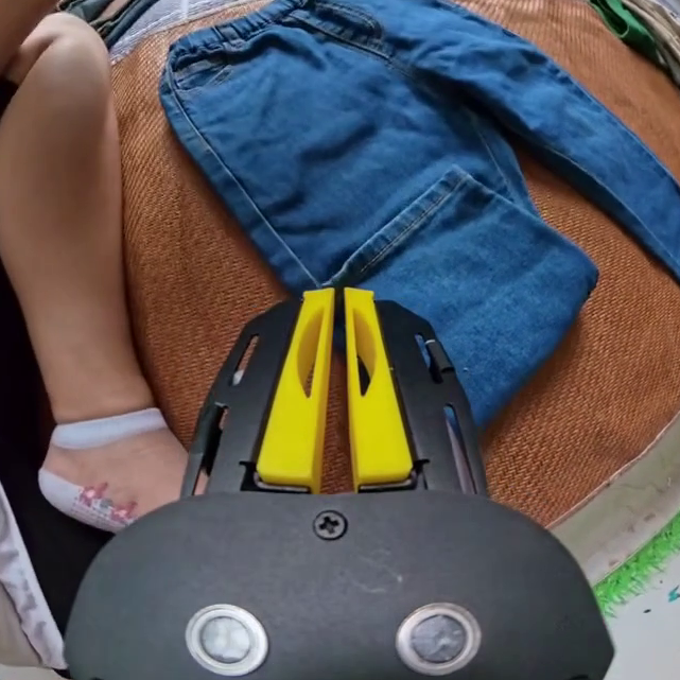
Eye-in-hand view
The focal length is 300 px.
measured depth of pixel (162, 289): 21 centimetres.
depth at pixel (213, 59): 20 centimetres.
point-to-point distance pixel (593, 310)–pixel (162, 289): 37 centimetres.
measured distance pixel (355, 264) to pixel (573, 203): 22 centimetres.
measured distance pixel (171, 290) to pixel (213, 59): 25 centimetres.
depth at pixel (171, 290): 21 centimetres.
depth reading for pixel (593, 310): 20 centimetres.
